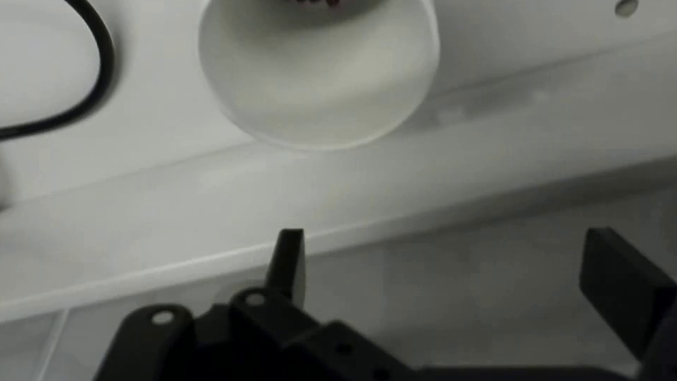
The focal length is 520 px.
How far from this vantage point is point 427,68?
0.208 meters

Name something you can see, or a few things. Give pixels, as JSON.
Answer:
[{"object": "upright nested cups", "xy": [320, 64]}]

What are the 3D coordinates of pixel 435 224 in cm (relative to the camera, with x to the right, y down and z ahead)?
(5.7, 2.0, 30.7)

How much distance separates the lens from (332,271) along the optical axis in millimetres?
318

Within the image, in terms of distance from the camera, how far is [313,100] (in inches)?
9.36

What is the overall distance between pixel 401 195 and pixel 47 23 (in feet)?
0.776

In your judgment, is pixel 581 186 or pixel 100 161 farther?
pixel 100 161

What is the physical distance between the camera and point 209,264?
330mm

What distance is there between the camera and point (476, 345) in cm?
26.8

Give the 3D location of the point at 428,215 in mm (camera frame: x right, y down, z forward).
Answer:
(53, 15, 306)

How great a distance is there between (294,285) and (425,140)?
0.725ft

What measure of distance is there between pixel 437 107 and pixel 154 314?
0.275m

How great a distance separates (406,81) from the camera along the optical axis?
220 mm

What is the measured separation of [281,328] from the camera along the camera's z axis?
4.15 inches

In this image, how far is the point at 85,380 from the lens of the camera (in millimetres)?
318

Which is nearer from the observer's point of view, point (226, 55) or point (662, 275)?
point (662, 275)

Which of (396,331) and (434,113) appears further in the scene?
(434,113)

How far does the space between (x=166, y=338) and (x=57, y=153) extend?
0.339 meters
